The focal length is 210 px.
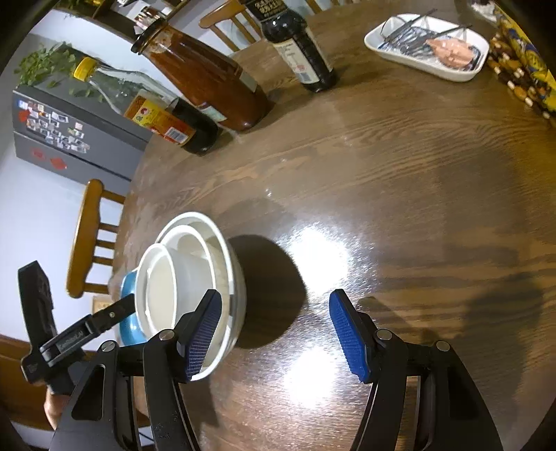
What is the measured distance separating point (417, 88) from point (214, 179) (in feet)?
0.861

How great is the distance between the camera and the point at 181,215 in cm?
17.6

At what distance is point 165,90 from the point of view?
0.683ft

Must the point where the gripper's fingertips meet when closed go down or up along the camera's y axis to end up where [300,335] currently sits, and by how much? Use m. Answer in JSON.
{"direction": "down", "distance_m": 0.039}

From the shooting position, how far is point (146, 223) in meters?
0.366

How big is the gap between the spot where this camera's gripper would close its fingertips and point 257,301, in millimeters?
59

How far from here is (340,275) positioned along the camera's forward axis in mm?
149

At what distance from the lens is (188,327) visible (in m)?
0.083

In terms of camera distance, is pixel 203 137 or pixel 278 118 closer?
pixel 278 118

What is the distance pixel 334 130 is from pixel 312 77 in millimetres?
73

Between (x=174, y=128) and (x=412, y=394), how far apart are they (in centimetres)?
37.1

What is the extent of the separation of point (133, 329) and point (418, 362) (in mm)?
395

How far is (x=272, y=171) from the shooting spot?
0.689 feet

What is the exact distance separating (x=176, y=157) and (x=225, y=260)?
33.1 cm

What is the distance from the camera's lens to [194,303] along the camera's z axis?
137 mm

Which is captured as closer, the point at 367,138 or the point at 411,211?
the point at 411,211

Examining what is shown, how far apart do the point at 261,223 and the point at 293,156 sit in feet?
0.240

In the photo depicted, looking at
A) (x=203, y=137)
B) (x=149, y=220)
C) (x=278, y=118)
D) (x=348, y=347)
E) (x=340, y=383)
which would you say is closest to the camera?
(x=348, y=347)

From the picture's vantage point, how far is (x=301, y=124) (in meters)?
0.205

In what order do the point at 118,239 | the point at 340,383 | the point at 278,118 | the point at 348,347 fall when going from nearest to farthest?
the point at 348,347
the point at 340,383
the point at 278,118
the point at 118,239

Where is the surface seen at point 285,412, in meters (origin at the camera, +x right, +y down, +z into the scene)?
(0.008, 0.149, 0.138)

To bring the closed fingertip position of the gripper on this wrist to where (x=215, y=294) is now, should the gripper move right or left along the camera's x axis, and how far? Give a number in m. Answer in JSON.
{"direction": "left", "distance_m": 0.034}

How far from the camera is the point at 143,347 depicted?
71 mm

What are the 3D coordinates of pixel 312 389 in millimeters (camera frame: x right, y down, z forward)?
(28, 118, 134)

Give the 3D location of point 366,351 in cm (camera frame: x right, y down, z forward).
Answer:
(3.5, 4.4, 6.9)

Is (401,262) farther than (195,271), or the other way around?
(195,271)

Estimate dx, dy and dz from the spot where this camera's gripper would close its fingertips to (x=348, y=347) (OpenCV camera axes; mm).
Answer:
(32, 14, -45)
